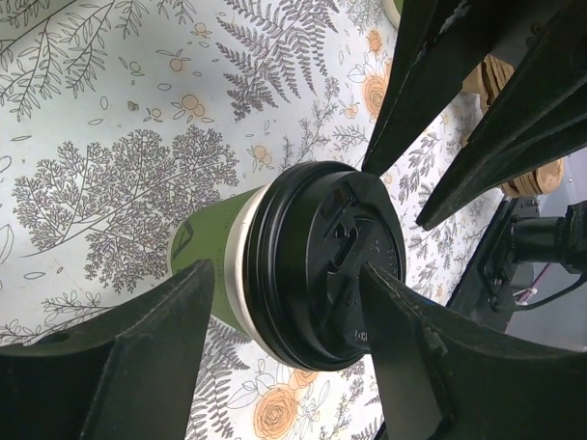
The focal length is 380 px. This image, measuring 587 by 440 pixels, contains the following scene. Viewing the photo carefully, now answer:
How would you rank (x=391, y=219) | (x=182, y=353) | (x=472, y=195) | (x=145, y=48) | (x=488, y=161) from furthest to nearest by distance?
(x=145, y=48)
(x=391, y=219)
(x=472, y=195)
(x=488, y=161)
(x=182, y=353)

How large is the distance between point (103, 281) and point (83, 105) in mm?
97

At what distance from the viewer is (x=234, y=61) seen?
267 millimetres

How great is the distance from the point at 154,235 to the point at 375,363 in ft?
0.51

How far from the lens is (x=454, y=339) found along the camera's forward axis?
0.07 meters

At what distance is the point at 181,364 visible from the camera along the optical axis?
10.6cm

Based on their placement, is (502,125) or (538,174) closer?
(502,125)

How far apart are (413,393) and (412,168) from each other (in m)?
0.34

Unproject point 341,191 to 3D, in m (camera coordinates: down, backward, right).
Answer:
(-0.011, -0.146, 0.018)

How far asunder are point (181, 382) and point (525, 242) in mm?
524

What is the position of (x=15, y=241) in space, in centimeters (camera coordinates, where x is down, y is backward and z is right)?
(1.1, -18.4, -13.8)

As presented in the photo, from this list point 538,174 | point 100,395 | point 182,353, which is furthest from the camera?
point 538,174

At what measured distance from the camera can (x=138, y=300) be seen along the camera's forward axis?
9.9 centimetres

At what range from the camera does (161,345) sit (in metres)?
0.09

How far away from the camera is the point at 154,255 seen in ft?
0.74

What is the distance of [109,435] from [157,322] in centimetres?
2.5

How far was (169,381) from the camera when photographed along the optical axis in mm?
96

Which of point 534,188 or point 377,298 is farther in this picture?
point 534,188

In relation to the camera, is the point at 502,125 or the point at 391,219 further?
the point at 391,219

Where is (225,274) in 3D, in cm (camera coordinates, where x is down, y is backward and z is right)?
(2.1, -14.8, -2.7)

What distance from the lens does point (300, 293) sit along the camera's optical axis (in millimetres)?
134

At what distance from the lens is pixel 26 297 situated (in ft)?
0.61

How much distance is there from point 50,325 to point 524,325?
24.15 inches
